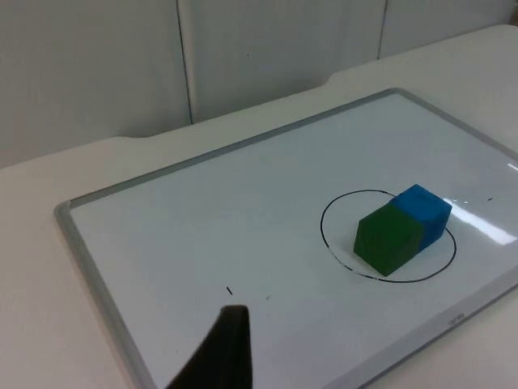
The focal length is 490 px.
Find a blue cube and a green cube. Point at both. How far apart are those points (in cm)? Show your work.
Blue cube: at (416, 202), depth ≈ 53.7 cm
Green cube: at (389, 235), depth ≈ 49.9 cm
Offset across the image ≈ 5.1 cm
Depth offset = 53.7 − 49.9 = 3.8 cm
Distance = √(offset across the image² + depth offset²) = √(5.1² + 3.8²) = 6.4 cm
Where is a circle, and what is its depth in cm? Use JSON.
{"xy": [354, 212], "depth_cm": 60.1}
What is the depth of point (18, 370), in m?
0.445
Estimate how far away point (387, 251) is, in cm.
50.5
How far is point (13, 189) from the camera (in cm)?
64.9
